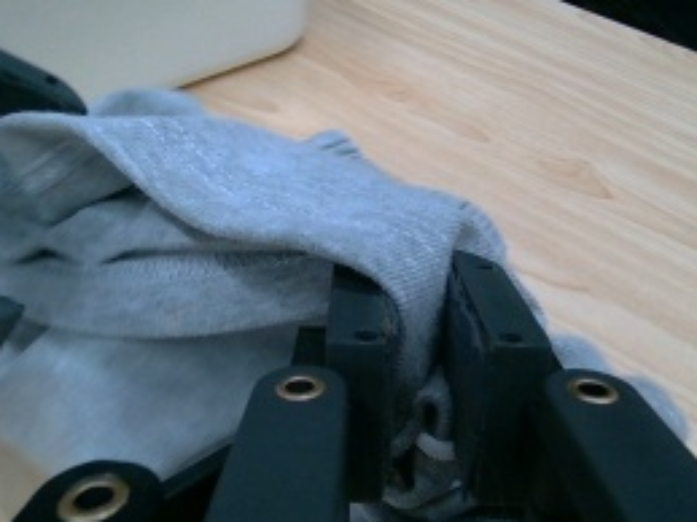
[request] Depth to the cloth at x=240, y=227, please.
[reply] Approx. 0.109 metres
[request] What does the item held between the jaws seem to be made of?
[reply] Soft knitted fabric
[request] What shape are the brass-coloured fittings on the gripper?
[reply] They are round rings with a dark hole in the middle.
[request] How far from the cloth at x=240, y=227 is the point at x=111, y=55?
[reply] Approx. 0.218 metres
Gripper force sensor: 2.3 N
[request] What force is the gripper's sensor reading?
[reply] The gripper's force sensor reads 2.3 N.
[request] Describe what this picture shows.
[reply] A black robotic gripper is pinching a fold of crumpled grey-blue fabric on a light wood-grain surface, with part of a pale object in the background.
